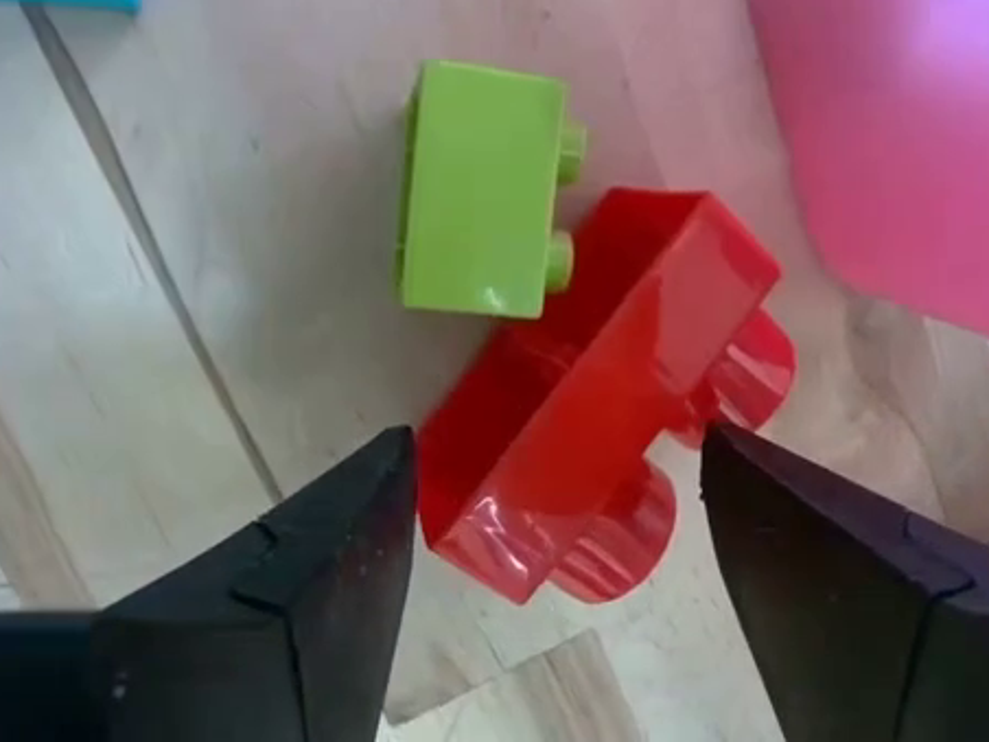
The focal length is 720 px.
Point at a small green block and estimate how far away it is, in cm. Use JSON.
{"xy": [482, 184], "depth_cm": 9.3}
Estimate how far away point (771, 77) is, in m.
0.130
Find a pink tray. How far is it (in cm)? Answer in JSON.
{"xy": [948, 152], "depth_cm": 9.4}
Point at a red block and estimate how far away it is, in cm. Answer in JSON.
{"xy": [589, 412], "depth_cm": 9.8}
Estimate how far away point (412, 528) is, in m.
0.099
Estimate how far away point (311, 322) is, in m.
0.122
